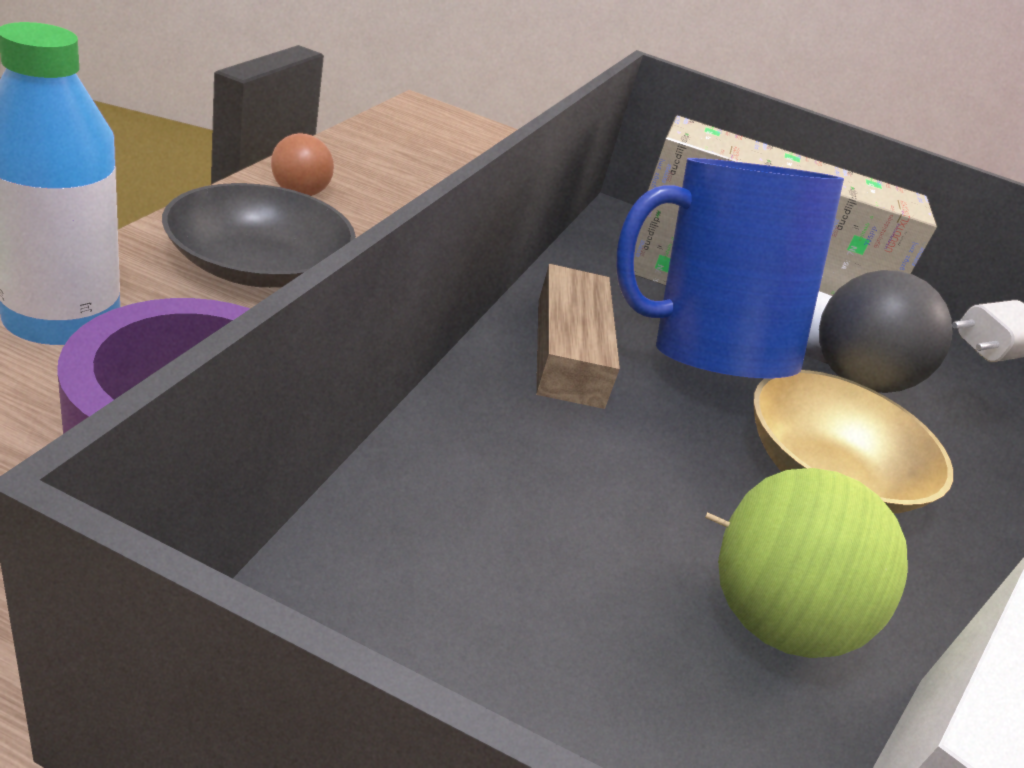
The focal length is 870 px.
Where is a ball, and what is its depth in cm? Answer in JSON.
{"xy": [885, 331], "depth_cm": 48.7}
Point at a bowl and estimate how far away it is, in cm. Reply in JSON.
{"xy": [851, 437], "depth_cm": 51.0}
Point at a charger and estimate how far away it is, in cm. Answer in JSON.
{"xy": [994, 330], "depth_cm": 49.9}
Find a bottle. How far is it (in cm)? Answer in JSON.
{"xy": [53, 190], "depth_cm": 38.5}
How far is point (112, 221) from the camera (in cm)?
42.0
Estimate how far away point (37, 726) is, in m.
0.258
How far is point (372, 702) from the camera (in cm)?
18.8
